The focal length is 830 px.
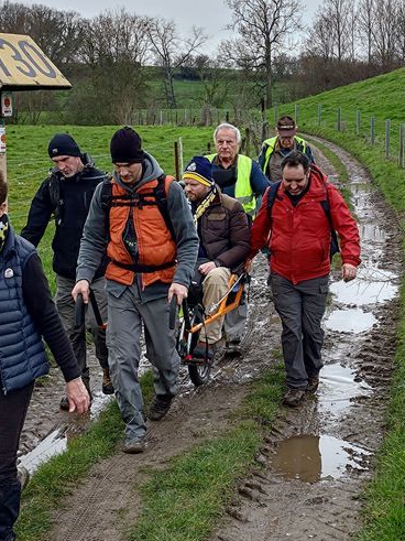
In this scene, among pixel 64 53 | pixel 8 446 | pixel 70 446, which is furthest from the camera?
pixel 64 53

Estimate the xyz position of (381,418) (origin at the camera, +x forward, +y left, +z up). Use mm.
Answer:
(6741, -1457, -1202)

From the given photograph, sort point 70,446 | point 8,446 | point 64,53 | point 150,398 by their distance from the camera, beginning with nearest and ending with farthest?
1. point 8,446
2. point 70,446
3. point 150,398
4. point 64,53

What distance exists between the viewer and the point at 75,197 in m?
7.04

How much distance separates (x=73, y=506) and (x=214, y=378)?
2.74 m

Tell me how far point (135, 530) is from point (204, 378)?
288 cm

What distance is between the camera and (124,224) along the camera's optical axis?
6136 mm

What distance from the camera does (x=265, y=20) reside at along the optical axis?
216ft

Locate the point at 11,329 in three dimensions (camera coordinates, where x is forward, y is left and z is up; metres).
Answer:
(4.36, 1.01, -0.31)

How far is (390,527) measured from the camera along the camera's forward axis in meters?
4.74

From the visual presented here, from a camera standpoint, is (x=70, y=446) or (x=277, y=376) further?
(x=277, y=376)

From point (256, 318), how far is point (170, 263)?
11.8 feet

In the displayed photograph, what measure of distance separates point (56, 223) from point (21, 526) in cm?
291

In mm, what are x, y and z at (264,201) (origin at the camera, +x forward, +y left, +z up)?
(7325, -549, 612)

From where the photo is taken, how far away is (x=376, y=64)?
221 ft

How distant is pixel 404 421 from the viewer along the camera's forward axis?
6.29 metres

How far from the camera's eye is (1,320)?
4323 millimetres

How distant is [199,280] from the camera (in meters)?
7.70

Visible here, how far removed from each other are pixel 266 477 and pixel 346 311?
4.54m

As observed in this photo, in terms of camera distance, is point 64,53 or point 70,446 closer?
point 70,446

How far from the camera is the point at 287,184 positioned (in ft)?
23.1

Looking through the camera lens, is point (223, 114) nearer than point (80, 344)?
No

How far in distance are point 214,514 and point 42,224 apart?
315 centimetres
